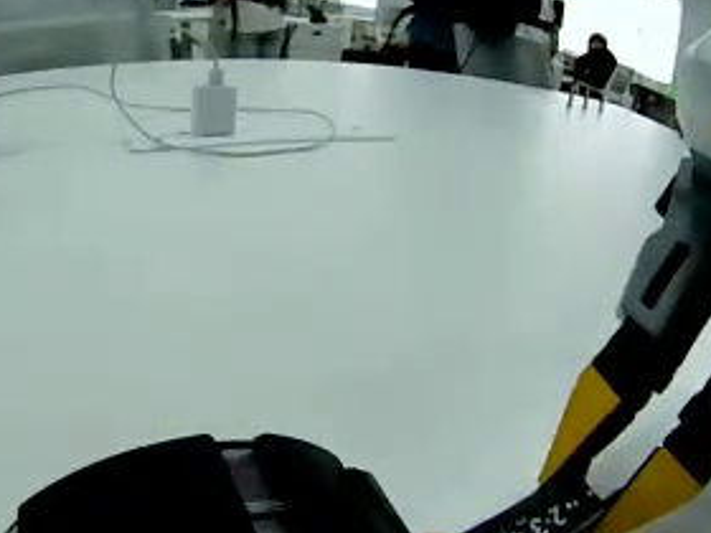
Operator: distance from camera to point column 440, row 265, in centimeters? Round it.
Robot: Roughly 36 centimeters from the viewpoint.
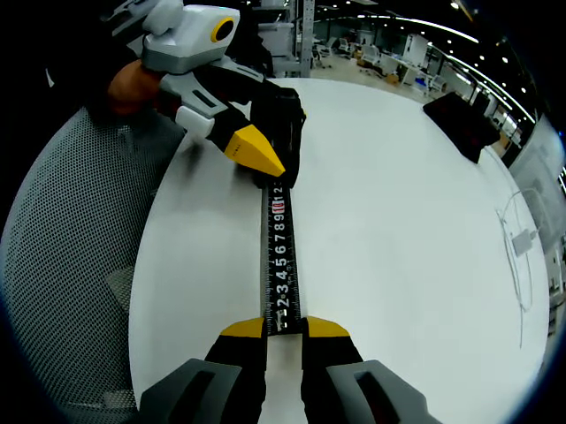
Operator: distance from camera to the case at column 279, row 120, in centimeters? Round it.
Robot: Roughly 14 centimeters from the viewpoint.
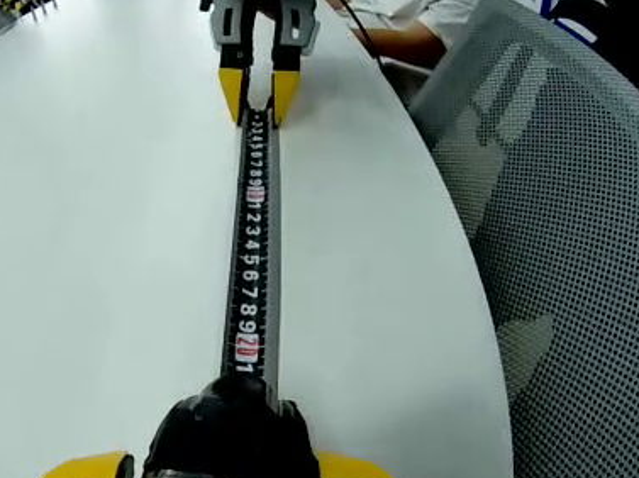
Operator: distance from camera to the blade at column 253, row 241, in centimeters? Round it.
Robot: Roughly 21 centimeters from the viewpoint.
